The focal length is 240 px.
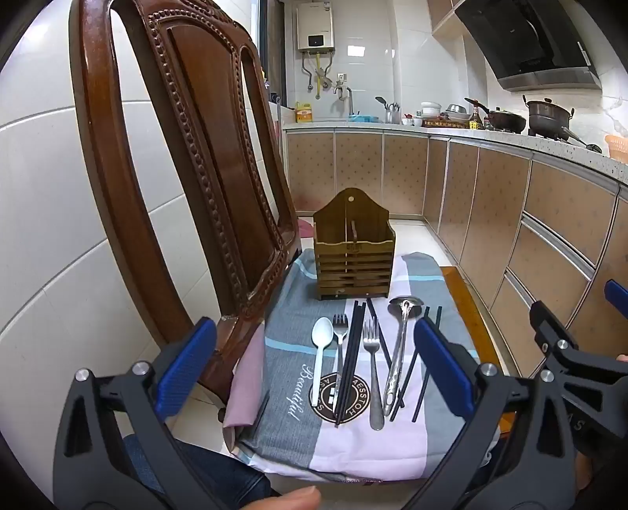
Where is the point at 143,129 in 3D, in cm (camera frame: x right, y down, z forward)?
(-44.7, -31.3, 45.4)

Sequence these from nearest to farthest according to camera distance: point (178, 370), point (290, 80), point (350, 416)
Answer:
point (178, 370) < point (350, 416) < point (290, 80)

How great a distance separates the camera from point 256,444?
0.211 meters

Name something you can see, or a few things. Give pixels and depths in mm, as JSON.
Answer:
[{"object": "wooden utensil holder", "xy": [353, 255], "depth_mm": 418}, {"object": "steel ladle", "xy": [400, 345], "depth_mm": 345}, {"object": "metal fork", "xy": [340, 341], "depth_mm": 369}, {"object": "wooden chair", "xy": [220, 165], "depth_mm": 288}, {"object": "white plastic spoon", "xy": [320, 353], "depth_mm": 348}, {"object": "patchwork cloth", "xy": [291, 377], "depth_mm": 311}]

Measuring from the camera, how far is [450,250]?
1352mm

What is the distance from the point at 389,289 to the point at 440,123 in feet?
5.345

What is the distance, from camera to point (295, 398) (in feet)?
0.910

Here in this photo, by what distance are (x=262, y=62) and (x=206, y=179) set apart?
1813 millimetres

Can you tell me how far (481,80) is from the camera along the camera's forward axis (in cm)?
127.5

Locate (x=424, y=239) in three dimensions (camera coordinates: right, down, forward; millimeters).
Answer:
(815, -73, 1652)

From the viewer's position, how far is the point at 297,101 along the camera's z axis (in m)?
2.123

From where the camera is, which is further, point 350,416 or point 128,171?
point 350,416

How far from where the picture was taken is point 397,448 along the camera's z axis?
19.9 centimetres

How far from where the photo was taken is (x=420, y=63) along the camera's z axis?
1.488 m

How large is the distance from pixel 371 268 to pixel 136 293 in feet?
1.207

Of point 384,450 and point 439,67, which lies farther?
point 439,67

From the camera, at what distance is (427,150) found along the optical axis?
66.28 inches

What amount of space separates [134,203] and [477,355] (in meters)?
0.472
